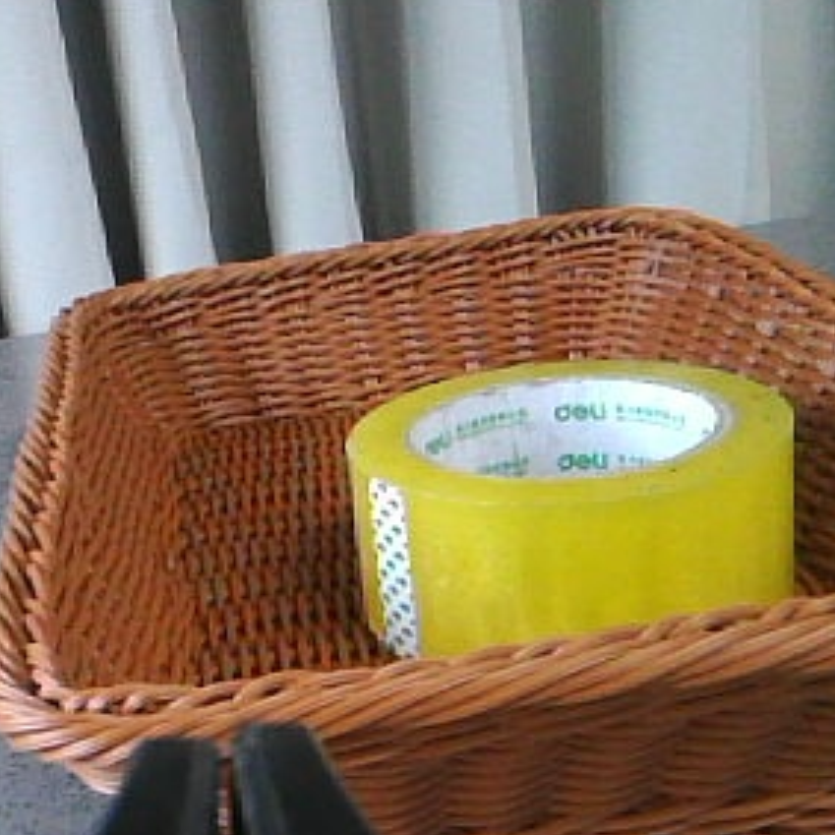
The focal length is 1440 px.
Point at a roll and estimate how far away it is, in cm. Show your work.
Location: (535, 497)
Endpoints: (358, 531), (792, 459)
Size in pixels = √((792 - 358)² + (531 - 459)²) = 440 px
Physical size ≈ 10.4 cm
Depth = focal length × physical size / size in pixels = 1440 × 10.4 / 440 = 34.0 cm
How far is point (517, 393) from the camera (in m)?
0.405
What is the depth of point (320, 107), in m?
0.742
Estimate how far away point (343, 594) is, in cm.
41.2
